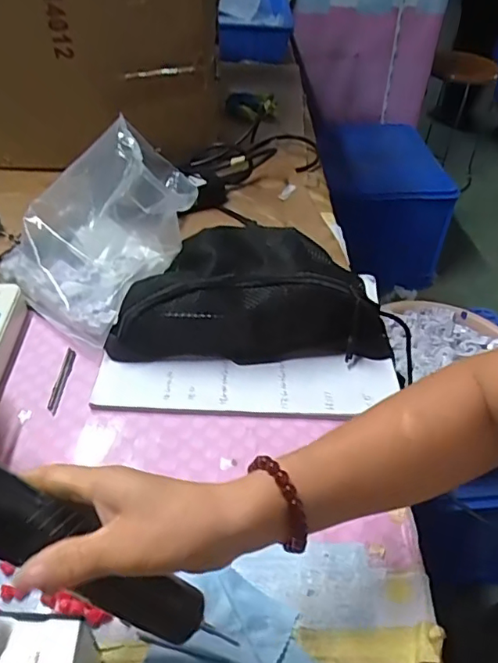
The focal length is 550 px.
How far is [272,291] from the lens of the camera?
1.743 ft

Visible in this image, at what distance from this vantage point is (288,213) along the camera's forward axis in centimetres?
82.0

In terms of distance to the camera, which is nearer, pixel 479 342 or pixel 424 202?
pixel 479 342

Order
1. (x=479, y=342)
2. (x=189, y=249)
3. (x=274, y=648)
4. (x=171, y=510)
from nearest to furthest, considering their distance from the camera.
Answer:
1. (x=171, y=510)
2. (x=274, y=648)
3. (x=189, y=249)
4. (x=479, y=342)

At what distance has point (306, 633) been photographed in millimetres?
379

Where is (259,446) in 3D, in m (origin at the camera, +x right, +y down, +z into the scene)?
(0.010, 0.103, 0.487)

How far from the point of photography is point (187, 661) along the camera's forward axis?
1.177 ft

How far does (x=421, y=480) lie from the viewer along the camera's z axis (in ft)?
1.101

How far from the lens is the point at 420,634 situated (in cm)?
37.2

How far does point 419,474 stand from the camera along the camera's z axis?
1.089 feet

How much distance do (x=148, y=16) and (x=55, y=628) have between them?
79.5 centimetres

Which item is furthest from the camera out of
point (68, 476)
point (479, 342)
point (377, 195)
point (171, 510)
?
point (377, 195)

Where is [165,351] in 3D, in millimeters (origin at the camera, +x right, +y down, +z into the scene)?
(-85, 21, 560)

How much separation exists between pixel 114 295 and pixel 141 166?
0.472 ft

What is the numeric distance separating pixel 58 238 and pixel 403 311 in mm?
720

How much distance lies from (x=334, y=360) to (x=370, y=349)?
1.58 inches

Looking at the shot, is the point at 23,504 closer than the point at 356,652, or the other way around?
the point at 23,504

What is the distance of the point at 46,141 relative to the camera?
0.923 m

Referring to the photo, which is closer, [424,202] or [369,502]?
[369,502]

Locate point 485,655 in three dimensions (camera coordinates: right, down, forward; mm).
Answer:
(215, 294, 490)

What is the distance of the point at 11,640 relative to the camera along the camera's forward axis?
0.301 m

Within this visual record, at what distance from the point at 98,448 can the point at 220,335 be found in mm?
159

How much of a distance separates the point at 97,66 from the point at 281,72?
572 mm
